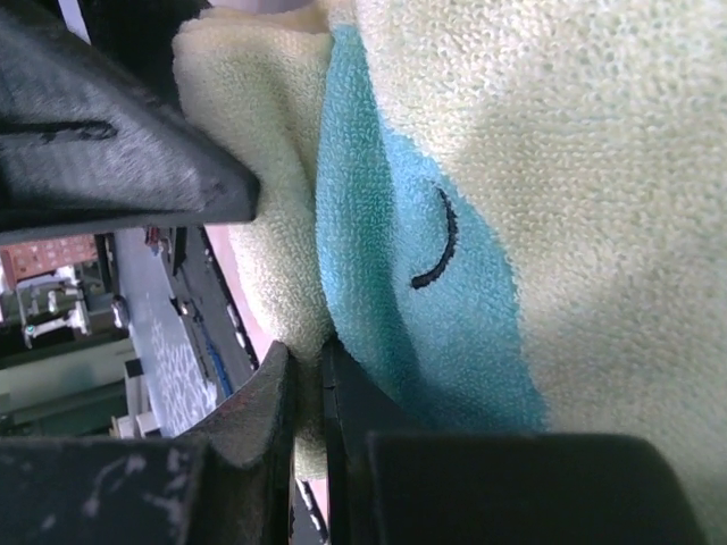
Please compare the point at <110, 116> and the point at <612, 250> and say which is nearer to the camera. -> That would be the point at <612, 250>.
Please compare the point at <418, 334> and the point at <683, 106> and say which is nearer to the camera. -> That would be the point at <683, 106>.
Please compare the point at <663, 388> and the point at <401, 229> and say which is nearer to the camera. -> That would be the point at <663, 388>.
